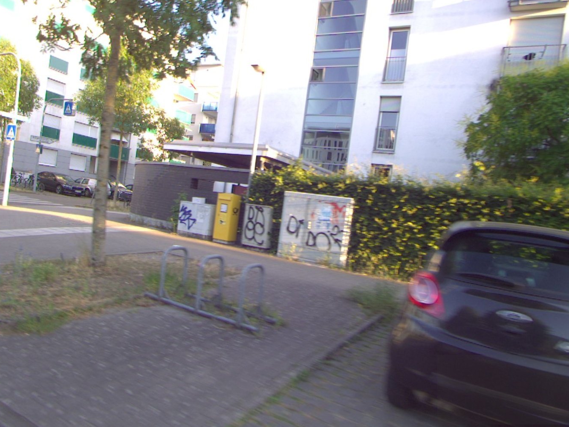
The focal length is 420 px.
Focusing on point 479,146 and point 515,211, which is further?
point 479,146

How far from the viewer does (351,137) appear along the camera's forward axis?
59.2ft

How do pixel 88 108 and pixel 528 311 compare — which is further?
pixel 88 108

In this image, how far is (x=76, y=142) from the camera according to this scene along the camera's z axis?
123 ft

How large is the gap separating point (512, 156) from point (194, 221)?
9934 mm

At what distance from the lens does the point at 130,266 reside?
6872 millimetres

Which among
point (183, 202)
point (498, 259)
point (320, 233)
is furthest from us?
point (183, 202)

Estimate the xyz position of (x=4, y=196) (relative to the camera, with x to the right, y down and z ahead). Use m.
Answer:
(-15.56, -0.95, 22.79)

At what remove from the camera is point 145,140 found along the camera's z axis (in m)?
39.1

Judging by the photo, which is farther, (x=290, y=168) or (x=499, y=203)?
(x=290, y=168)

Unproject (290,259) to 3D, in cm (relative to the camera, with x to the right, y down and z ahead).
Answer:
(14, 103, 980)

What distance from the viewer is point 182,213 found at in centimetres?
1189

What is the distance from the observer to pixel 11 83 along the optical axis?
25.3 metres

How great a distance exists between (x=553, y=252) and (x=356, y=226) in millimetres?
6535

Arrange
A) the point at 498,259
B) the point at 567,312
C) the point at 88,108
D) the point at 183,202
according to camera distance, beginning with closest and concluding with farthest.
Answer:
the point at 567,312 < the point at 498,259 < the point at 183,202 < the point at 88,108

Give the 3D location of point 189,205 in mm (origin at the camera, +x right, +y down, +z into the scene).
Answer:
(-2719, -211, 11816)

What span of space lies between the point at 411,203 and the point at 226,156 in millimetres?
5902

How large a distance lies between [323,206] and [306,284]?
278cm

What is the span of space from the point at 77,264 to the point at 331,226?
17.4 ft

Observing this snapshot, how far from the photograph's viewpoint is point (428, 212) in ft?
28.6

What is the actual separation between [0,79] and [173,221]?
20.4 m

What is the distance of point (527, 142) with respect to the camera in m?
10.8

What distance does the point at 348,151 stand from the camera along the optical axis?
2070 centimetres
